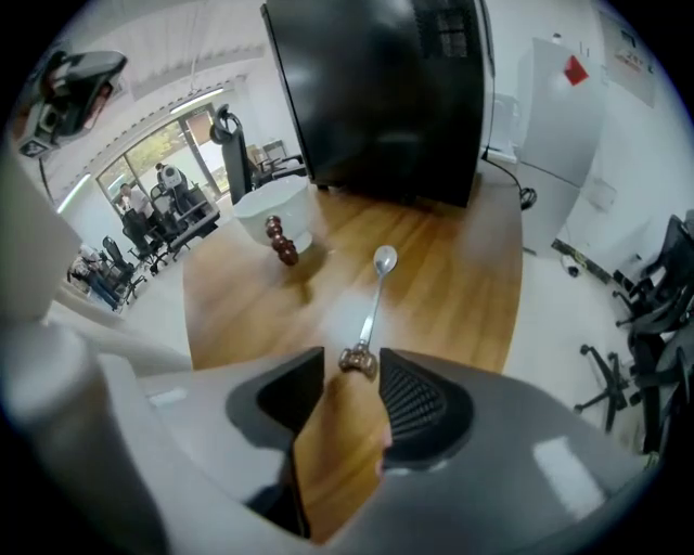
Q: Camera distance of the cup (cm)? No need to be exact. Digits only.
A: 15
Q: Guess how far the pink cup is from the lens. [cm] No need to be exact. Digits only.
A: Not in this picture
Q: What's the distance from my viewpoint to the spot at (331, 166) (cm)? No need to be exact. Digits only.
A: 31
